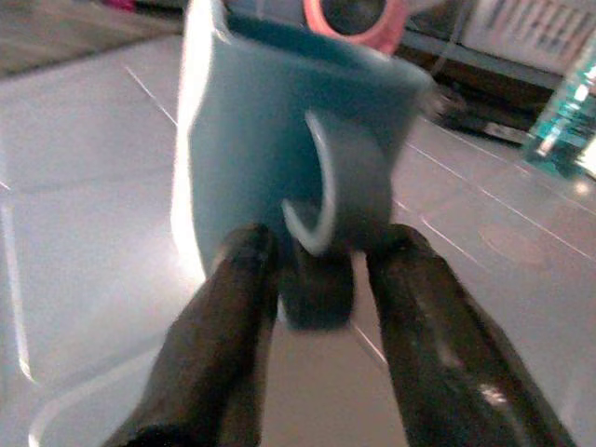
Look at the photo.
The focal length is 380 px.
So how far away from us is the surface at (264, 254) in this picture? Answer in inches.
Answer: 3.1
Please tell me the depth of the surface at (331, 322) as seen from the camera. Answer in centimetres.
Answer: 8.8
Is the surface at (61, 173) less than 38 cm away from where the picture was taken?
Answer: Yes
